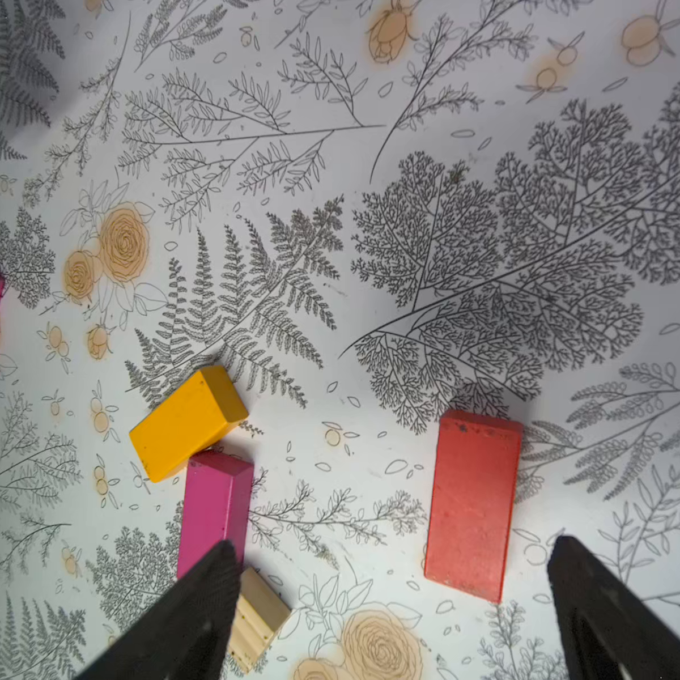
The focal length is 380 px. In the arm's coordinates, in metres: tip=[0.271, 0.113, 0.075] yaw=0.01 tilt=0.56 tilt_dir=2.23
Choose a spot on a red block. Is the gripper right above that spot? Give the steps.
Red block: pixel (479, 447)
Where the gripper would land: (442, 484)
Gap right in the image: about 0.013 m
Gap up in the image: about 0.014 m
Image right, in the arm's axes = (cos(yaw), sin(yaw)) = (cos(0.01), sin(0.01)) = (1.000, 0.010)
Image up, in the arm's axes = (-sin(yaw), cos(yaw)) = (-0.010, 1.000)
Move = gap right * image right + gap up * image up = 0.013 * (1.000, 0.010) + 0.014 * (-0.010, 1.000) = (0.013, 0.014) m
Goal = tip + move = (0.271, 0.113) + (0.013, 0.014) = (0.284, 0.127) m
Length of the move = sqrt(0.013^2 + 0.014^2) = 0.019 m
Lined up (within 0.02 m)? 0.019 < 0.02, so yes
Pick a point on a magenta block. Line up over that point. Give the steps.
Magenta block: pixel (218, 475)
Where the gripper would land: (442, 484)
Gap right in the image: about -0.107 m
Gap up in the image: about -0.011 m, ignoring height (the point only appears above the landing spot because of the viewpoint)
Image right, in the arm's axes = (cos(yaw), sin(yaw)) = (cos(0.01), sin(0.01)) = (1.000, 0.010)
Image up, in the arm's axes = (-sin(yaw), cos(yaw)) = (-0.010, 1.000)
Move = gap right * image right + gap up * image up = -0.107 * (1.000, 0.010) + (-0.011) * (-0.010, 1.000) = (-0.107, -0.012) m
Goal = tip + move = (0.271, 0.113) + (-0.107, -0.012) = (0.164, 0.101) m
Length of the move = sqrt((-0.107)^2 + (-0.012)^2) = 0.108 m
Lined up already (within 0.02 m)? 0.108 >= 0.02, so no
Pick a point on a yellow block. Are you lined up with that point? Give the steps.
Yellow block: pixel (203, 409)
Where the gripper would land: (442, 484)
Gap right in the image: about -0.115 m
Gap up in the image: about 0.017 m
Image right, in the arm's axes = (cos(yaw), sin(yaw)) = (cos(0.01), sin(0.01)) = (1.000, 0.010)
Image up, in the arm's axes = (-sin(yaw), cos(yaw)) = (-0.010, 1.000)
Move = gap right * image right + gap up * image up = -0.115 * (1.000, 0.010) + 0.017 * (-0.010, 1.000) = (-0.115, 0.016) m
Goal = tip + move = (0.271, 0.113) + (-0.115, 0.016) = (0.156, 0.129) m
Length of the move = sqrt((-0.115)^2 + 0.016^2) = 0.116 m
Lined up (within 0.02 m)? 0.116 >= 0.02, so no
